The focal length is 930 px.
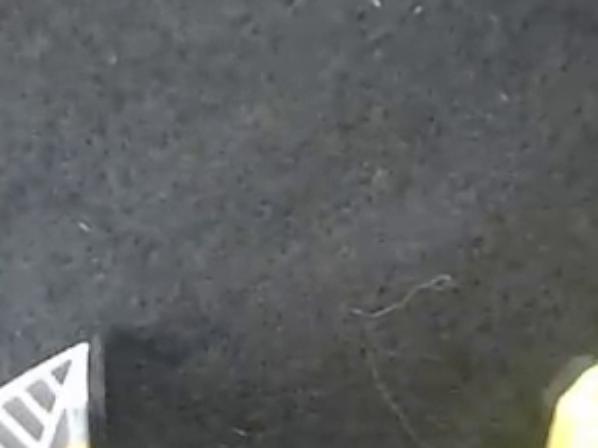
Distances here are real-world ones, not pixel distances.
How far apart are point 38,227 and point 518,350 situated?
6.5 centimetres

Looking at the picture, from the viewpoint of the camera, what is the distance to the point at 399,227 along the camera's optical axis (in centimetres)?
12.4

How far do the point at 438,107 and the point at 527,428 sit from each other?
44mm

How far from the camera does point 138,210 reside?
11.9 centimetres

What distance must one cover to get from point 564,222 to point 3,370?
0.075 m

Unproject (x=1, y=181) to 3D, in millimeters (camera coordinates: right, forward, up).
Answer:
(-38, 117, 6)

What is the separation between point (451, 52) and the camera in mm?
122

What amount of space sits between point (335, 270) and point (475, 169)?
0.022 m

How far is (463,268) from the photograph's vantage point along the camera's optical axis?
0.413 feet

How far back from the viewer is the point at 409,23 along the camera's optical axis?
0.121 m

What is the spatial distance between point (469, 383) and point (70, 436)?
5.3cm

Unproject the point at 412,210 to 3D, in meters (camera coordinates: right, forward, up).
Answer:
(0.014, 0.124, 0.002)

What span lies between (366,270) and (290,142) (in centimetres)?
1.9

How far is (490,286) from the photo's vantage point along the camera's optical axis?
12.7 centimetres

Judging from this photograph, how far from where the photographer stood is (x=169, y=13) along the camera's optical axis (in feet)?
0.384

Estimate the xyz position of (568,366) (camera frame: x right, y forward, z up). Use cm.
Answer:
(3.4, 12.9, -1.9)

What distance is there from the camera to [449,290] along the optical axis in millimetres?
126

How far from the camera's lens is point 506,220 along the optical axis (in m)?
0.126
